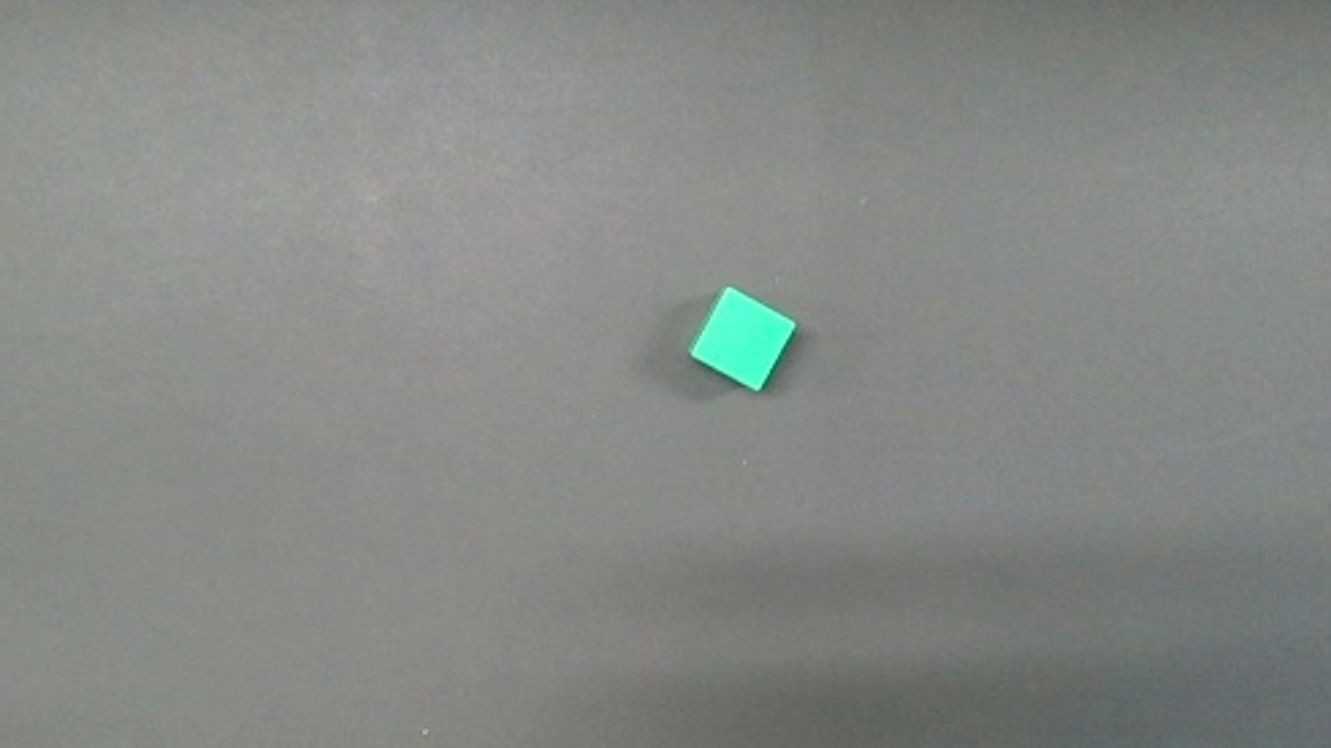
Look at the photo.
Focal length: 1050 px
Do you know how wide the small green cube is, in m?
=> ~0.04 metres
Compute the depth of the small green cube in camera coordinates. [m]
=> ~0.48 metres
